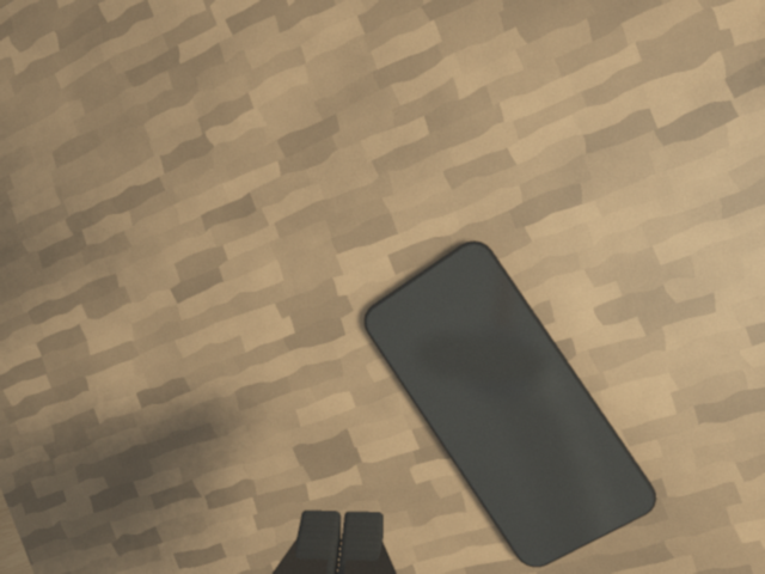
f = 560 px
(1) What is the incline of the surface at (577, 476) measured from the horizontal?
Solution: 0°
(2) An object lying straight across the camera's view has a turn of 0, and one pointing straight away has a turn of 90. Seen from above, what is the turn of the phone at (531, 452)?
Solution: 55°
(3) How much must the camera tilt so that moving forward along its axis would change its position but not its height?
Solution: 77°
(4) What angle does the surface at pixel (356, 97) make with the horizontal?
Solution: 0°
